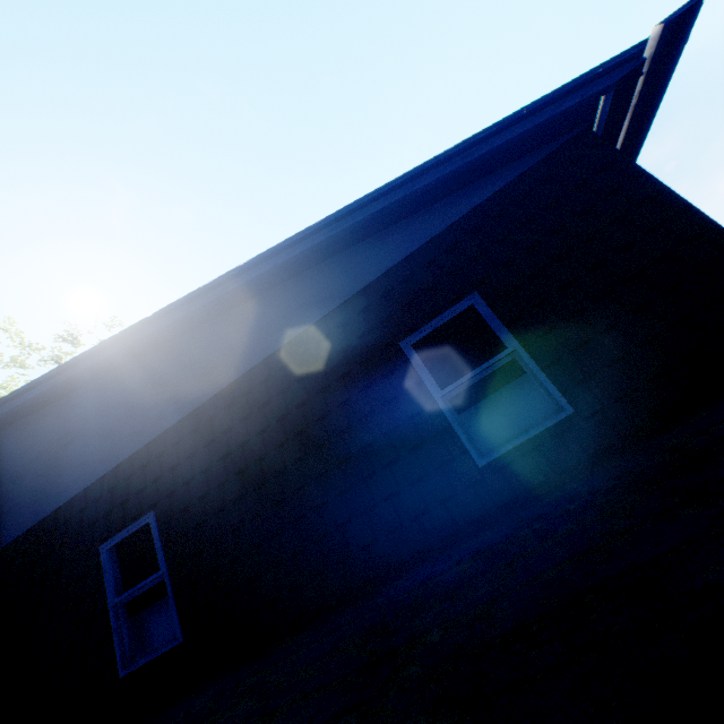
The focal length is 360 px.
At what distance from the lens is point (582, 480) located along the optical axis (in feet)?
10.3

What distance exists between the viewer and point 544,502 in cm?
315

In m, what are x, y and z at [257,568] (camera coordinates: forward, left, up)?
(4.14, 1.20, -2.36)

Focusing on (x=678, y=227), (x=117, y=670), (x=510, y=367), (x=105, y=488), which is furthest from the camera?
(x=510, y=367)

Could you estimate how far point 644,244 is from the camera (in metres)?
3.58

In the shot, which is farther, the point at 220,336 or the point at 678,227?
the point at 220,336

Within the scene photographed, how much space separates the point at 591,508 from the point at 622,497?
22 cm

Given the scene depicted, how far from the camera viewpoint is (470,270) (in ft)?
13.7

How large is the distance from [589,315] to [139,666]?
21.2 feet

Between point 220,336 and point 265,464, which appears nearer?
point 265,464

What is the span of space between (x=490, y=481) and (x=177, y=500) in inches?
156

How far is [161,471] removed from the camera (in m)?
5.01

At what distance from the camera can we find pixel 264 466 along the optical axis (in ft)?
14.6

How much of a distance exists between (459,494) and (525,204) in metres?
3.29

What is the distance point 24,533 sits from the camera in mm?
5664

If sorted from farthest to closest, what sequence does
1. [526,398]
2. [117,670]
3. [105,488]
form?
[526,398] → [105,488] → [117,670]

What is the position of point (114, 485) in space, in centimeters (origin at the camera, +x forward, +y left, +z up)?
(525, 358, -180)

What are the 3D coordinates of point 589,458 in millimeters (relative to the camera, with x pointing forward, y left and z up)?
(3277, -2064, -876)

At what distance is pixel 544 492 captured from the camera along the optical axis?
3.33 m

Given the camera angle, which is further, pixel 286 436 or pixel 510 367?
pixel 510 367

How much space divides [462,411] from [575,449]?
10.1 meters

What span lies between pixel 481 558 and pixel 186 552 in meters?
3.66

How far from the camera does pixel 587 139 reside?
161 inches
